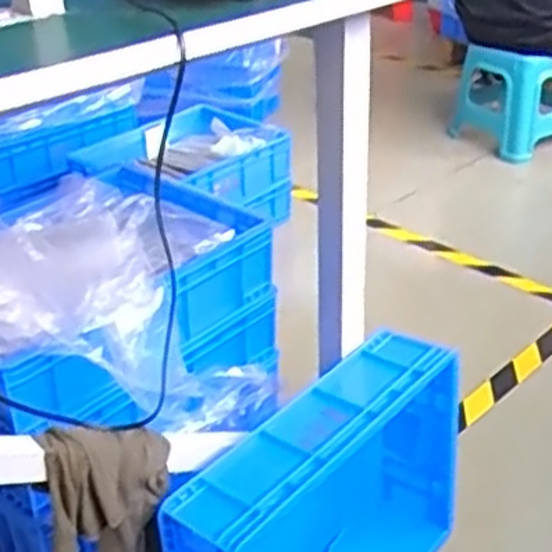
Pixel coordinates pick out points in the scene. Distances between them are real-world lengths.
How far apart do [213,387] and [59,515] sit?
0.309 meters

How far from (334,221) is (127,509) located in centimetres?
37.0

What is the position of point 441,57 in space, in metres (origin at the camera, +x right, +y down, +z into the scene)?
(0.534, -0.704, 2.757)

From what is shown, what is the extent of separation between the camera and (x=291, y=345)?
1678mm

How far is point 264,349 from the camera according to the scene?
1.167m

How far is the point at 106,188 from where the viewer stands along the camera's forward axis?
1188 millimetres

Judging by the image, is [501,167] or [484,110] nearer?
[501,167]

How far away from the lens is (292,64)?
7.440ft

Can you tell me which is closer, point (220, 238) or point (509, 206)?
point (220, 238)

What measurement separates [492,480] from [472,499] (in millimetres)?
53

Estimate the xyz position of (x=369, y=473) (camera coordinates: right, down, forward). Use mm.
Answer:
(128, 270, 1207)

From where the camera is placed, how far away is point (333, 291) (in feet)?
3.376

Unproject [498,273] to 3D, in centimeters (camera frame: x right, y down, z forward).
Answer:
(44.6, -0.5, 173.2)

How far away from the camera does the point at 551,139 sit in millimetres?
2210

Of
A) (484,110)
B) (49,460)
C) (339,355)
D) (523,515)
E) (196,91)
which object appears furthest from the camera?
(484,110)

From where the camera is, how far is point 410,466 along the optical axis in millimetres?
1141

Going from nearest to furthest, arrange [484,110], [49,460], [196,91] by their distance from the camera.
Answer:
[49,460] → [196,91] → [484,110]

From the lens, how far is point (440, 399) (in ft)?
3.553

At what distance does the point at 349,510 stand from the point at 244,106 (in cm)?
136.3

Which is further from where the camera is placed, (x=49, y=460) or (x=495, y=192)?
(x=495, y=192)

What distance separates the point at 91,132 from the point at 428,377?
45.15 inches

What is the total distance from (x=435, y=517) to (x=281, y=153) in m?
0.896

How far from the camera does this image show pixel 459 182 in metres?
2.144
